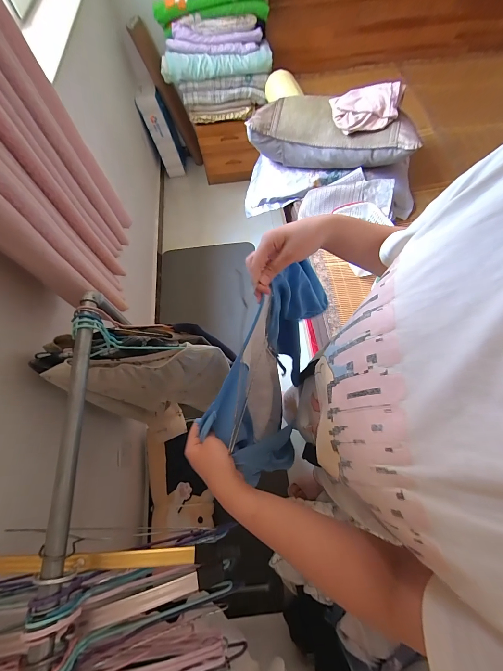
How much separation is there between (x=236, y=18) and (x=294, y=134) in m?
0.846

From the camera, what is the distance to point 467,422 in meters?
0.196

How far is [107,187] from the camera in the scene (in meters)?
0.779

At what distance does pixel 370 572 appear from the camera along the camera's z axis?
28.8 centimetres

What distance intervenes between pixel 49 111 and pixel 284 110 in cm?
83.7

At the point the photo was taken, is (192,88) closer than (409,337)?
No

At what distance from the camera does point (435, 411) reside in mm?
213

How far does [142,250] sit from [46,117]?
1.171 metres

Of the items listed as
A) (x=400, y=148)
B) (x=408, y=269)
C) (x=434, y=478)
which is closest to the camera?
(x=434, y=478)

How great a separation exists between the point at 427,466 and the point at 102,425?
3.662ft

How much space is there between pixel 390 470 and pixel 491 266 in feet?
0.579

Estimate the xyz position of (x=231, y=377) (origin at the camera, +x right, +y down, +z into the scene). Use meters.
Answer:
(-0.030, 0.062, 0.412)

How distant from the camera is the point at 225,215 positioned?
180.5 cm

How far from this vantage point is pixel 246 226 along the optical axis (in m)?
1.769

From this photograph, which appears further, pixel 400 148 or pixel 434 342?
pixel 400 148

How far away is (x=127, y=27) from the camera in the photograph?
4.378 ft

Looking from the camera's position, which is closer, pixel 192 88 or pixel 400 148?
pixel 400 148

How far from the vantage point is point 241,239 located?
1.798m

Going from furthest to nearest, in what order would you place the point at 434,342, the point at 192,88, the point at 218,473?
1. the point at 192,88
2. the point at 218,473
3. the point at 434,342

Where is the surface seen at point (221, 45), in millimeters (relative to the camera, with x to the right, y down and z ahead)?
(-150, -1440, 1388)

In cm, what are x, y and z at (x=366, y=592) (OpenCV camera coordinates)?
(11.6, 25.9, 28.1)

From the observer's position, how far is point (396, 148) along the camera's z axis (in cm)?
101.5

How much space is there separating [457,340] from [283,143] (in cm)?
113.6
